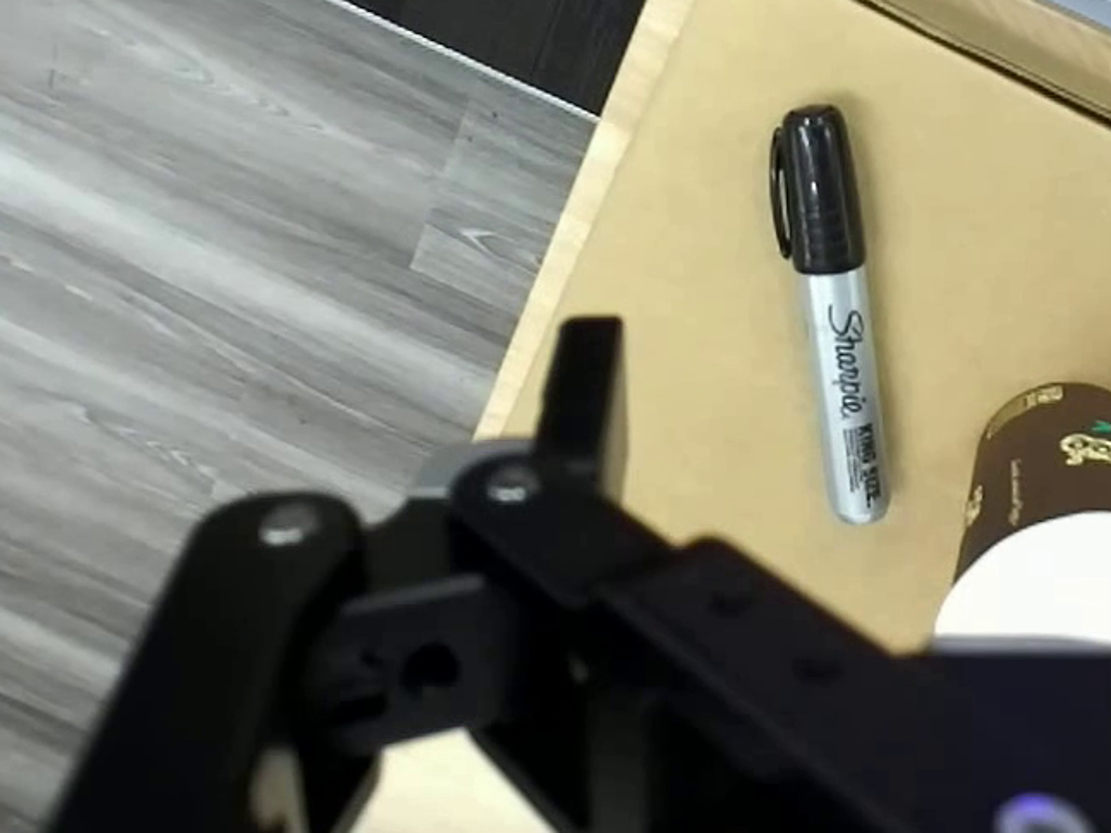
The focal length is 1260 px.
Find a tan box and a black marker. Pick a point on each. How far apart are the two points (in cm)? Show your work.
Tan box: at (1110, 248), depth ~ 39.3 cm
Black marker: at (813, 158), depth ~ 37.8 cm
Offset in the image plane ~ 9.7 cm
Depth offset = 39.3 - 37.8 = 1.5 cm
Total distance = sqrt(offset in the image plane**2 + depth offset**2) = sqrt(9.7**2 + 1.5**2) = 9.8 cm
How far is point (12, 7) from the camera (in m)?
1.47
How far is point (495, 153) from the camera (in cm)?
145.2
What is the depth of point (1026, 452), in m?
0.37
